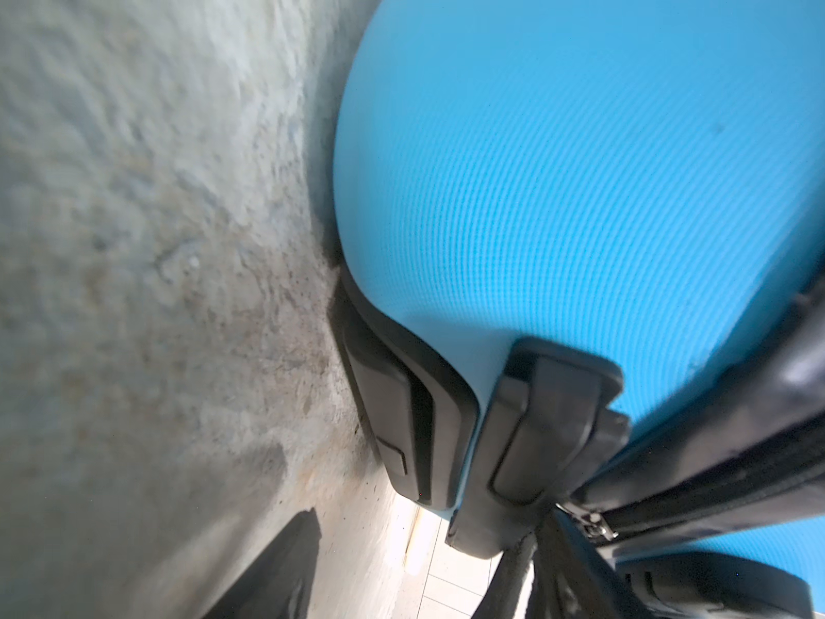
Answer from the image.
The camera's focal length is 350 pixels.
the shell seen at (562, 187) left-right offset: right 0.023 metres
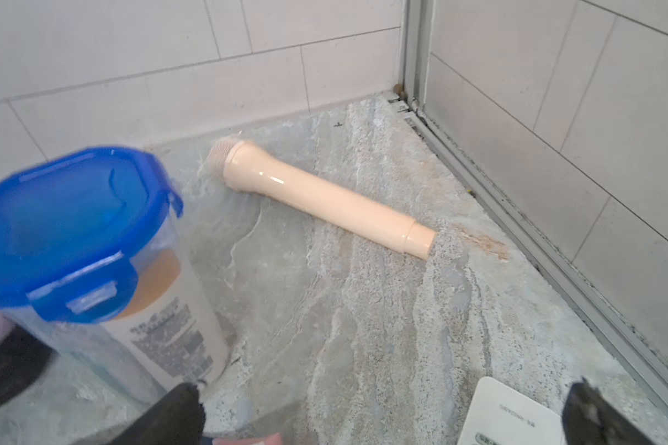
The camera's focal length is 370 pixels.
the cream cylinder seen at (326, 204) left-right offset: left 0.039 metres
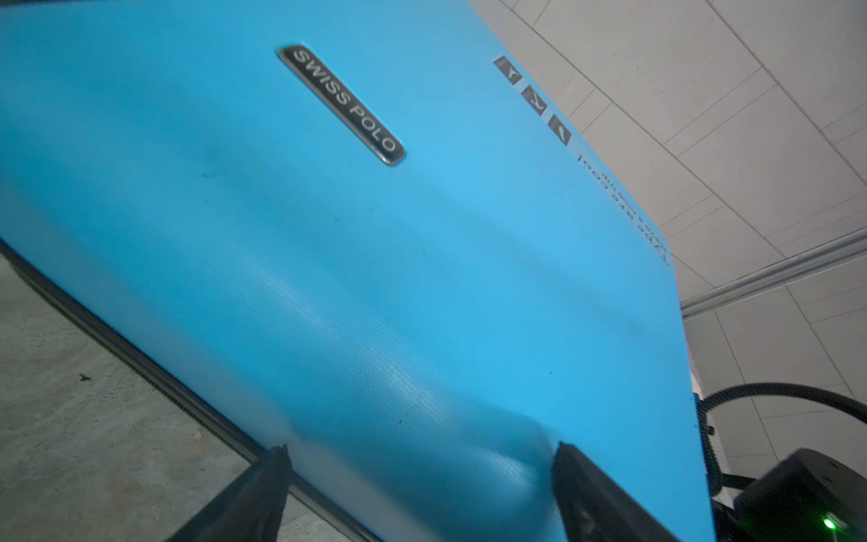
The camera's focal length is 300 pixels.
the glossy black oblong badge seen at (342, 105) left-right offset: left 0.029 metres
